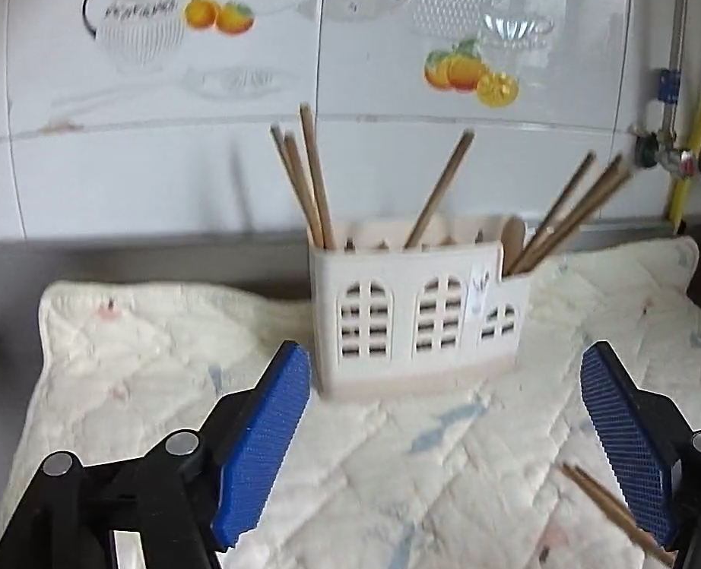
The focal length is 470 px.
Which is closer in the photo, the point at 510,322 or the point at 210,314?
the point at 510,322

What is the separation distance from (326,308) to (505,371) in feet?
0.631

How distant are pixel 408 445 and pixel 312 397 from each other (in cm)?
9.8

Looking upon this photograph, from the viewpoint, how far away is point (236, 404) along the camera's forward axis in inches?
3.76

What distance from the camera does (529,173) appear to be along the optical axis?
1.513ft

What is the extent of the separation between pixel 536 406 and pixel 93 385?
16.29 inches

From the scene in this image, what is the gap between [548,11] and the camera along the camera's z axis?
14.87 inches

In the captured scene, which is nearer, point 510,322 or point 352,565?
point 352,565

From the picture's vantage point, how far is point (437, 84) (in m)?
0.407

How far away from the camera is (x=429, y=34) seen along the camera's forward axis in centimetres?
38.3

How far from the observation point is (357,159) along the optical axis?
0.434m

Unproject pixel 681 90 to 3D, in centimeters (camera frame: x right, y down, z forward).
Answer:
(39.4, -23.0, 42.6)

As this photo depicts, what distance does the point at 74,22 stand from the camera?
333mm

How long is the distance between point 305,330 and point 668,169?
0.426 metres

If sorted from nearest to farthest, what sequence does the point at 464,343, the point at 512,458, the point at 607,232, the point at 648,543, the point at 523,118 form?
1. the point at 648,543
2. the point at 512,458
3. the point at 464,343
4. the point at 523,118
5. the point at 607,232

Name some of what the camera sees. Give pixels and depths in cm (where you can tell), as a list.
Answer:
- wooden spoon (512, 237)
- quilted mat (364, 495): 31.3 cm
- white utensil holder (423, 310): 37.2 cm

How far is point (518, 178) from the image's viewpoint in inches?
18.21

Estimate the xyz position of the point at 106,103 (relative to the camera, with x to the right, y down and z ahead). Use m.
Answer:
(-0.238, -0.157, 0.376)
